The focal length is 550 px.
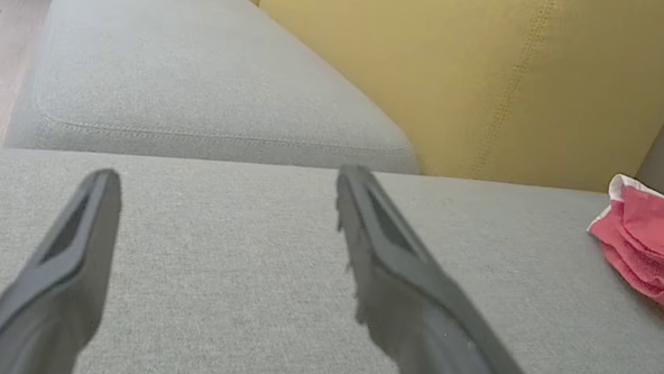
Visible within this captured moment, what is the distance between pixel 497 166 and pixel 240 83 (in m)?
0.37

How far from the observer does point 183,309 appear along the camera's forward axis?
1.054ft

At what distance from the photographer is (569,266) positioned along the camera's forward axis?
501 millimetres

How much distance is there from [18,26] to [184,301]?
6.615 feet

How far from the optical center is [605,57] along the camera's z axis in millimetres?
766

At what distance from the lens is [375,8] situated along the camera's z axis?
3.385ft

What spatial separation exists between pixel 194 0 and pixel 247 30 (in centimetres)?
25.2

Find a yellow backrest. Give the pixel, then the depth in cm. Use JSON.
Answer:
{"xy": [472, 21], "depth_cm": 80.3}

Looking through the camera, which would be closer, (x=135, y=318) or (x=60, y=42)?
(x=135, y=318)

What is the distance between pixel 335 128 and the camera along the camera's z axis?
76.6 cm

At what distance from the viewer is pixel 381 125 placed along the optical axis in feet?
2.76

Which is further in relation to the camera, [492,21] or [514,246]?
[492,21]

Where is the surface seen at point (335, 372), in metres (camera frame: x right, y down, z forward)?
(0.001, 0.101, 0.318)

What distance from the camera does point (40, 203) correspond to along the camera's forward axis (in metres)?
0.38

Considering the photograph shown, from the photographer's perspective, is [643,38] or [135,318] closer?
[135,318]

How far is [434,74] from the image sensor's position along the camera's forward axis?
870mm

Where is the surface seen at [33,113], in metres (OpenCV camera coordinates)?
(-0.365, -0.088, 0.618)

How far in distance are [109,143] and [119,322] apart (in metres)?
0.37
